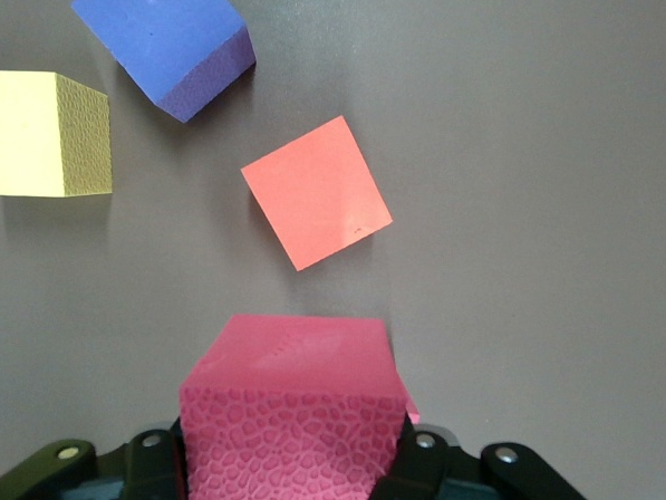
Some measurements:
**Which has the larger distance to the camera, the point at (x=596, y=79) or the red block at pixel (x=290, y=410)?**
point at (x=596, y=79)

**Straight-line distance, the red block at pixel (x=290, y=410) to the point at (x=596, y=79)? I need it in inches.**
12

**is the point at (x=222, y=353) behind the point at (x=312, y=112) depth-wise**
No.

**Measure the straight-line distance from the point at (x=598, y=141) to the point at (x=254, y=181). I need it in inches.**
9

